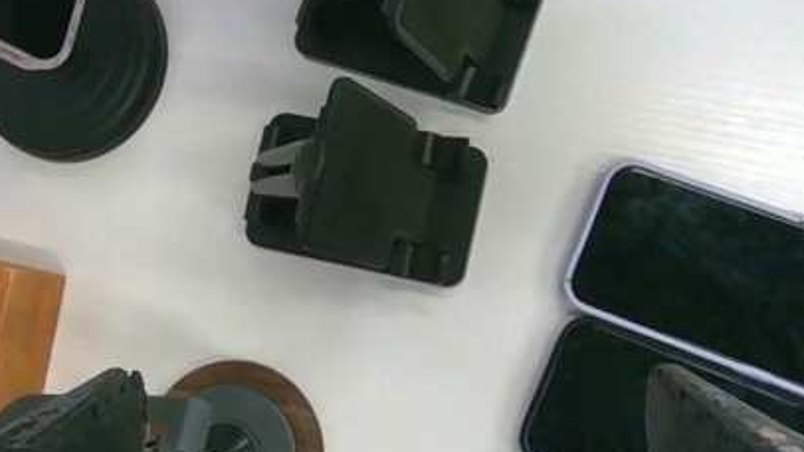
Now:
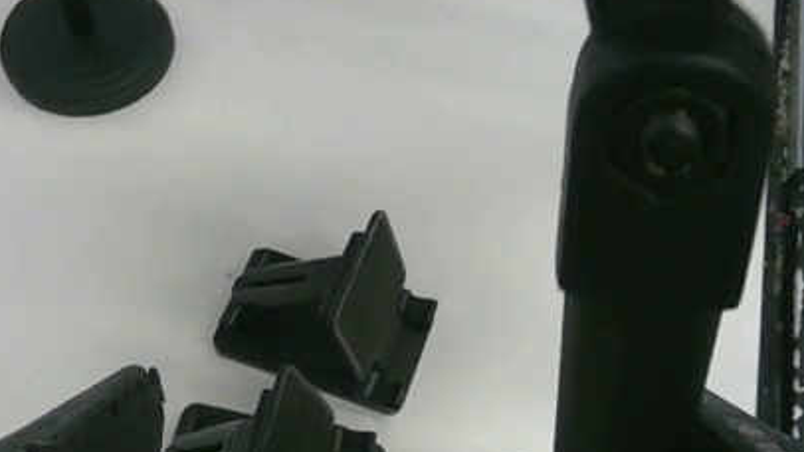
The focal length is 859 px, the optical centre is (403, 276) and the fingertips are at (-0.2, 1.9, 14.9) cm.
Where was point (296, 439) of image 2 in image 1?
[362, 156]
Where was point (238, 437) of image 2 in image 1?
[301, 158]
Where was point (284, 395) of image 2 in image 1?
[339, 111]
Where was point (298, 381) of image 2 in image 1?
[357, 94]
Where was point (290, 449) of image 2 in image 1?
[355, 168]
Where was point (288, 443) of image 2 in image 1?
[351, 162]
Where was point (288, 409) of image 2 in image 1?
[346, 125]
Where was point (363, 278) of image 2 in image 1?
out of view
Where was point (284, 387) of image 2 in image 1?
[338, 102]
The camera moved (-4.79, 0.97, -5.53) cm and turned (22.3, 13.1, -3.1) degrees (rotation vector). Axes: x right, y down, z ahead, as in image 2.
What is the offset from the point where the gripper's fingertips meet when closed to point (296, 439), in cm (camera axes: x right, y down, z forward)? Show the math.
In image 1: (362, 156)
Lens distortion: small
Corrected for the turn = (362, 156) rotated by (-22.3, -13.1, 3.1) degrees = (151, 491)
Parallax in x = 151 - 296 = -145 px
Pixels from centre = 151 - 403 = -252 px
Depth = (focal length * move right - pixels from centre * move ahead) / parallax = (859 * (-4.79) - (-252) * (-5.53)) / (-145) = (-4114.61 - 1393.56) / (-145) = -5508.17 / (-145) = 38.0 cm
Right of the camera = (x - centre x) * depth / focal length = (296 - 403) * 38.0 / 859 = -4.7 cm
Down from the camera = (y - centre y) * depth / focal length = (439 - 276) * 38.0 / 859 = 7.2 cm
From the fingertips = (right, down, depth) - fingertips = (-4.7, 7.2, 38.0) - (-0.2, 1.9, 14.9) = (-4.5, 5.3, 23.1) cm
Would closing now pinch that exact spot? no
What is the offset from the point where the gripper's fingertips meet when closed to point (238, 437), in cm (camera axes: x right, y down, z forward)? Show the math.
In image 1: (301, 158)
Lens distortion: small
Corrected for the turn = (301, 158) rotated by (-22.3, -13.1, 3.1) degrees = (83, 490)
Parallax in x = 83 - 238 = -155 px
Pixels from centre = 83 - 403 = -320 px
Depth = (focal length * move right - pixels from centre * move ahead) / parallax = (859 * (-4.79) - (-320) * (-5.53)) / (-155) = (-4114.61 - 1769.6) / (-155) = -5884.21 / (-155) = 38.0 cm
Right of the camera = (x - centre x) * depth / focal length = (238 - 403) * 38.0 / 859 = -7.3 cm
Down from the camera = (y - centre y) * depth / focal length = (437 - 276) * 38.0 / 859 = 7.1 cm
From the fingertips = (right, down, depth) - fingertips = (-7.3, 7.1, 38.0) - (-0.2, 1.9, 14.9) = (-7.1, 5.2, 23.1) cm
Would closing now pinch that exact spot? no
